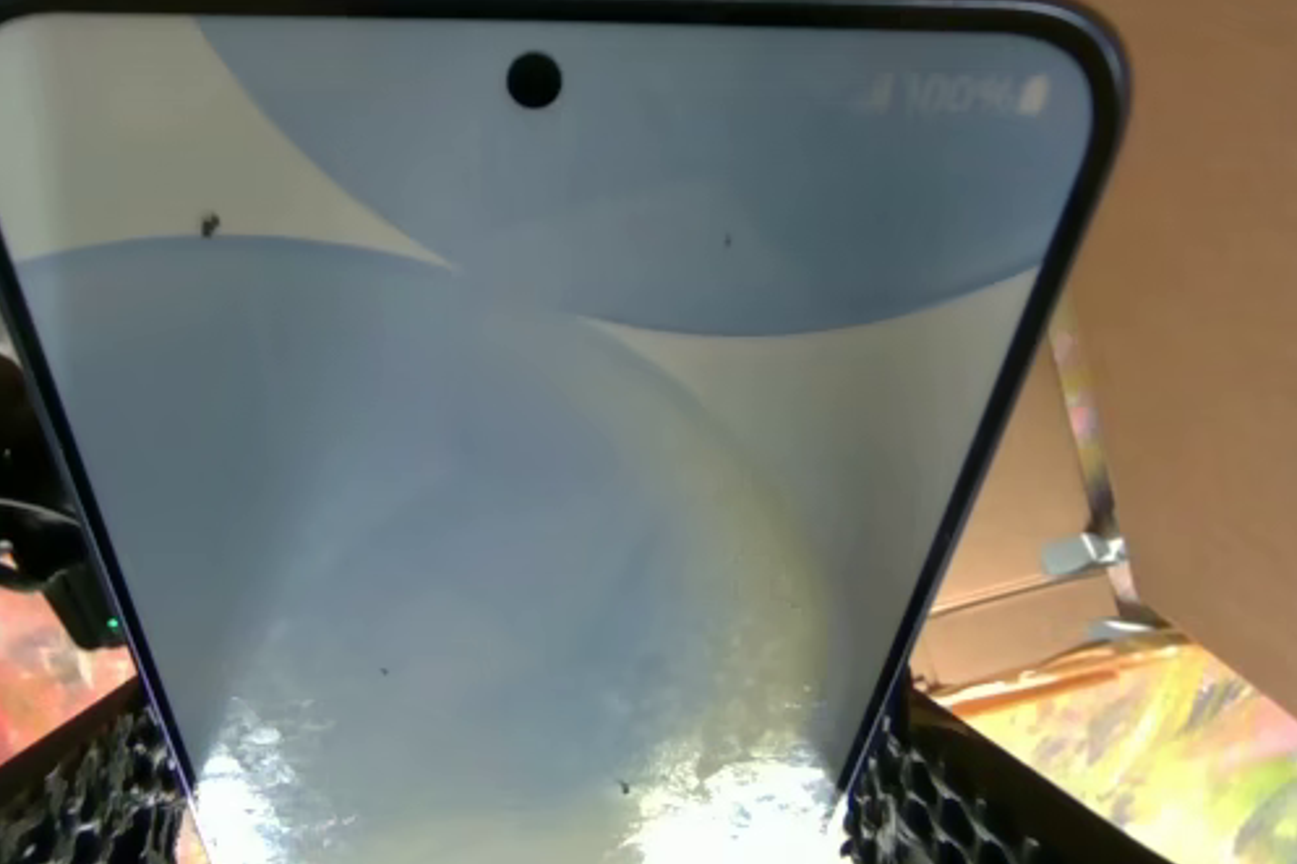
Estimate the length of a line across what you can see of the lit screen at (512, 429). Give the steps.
Actual size ≈ 7.7 cm
Edges: (46, 427), (1001, 432)
Size in pixels = √((1001 − 46)² + (432 − 427)²) = 955 px
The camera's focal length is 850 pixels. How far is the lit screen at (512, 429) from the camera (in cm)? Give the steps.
Depth = focal length × actual size / size in pixels = 850 × 7.7 / 955 = 6.9 cm
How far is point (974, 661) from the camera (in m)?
1.01
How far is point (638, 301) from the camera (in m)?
0.06
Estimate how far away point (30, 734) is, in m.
1.30
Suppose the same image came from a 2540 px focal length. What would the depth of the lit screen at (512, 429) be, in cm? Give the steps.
Depth = focal length × actual size / size in pixels = 2540 × 7.7 / 955 = 20.5 cm
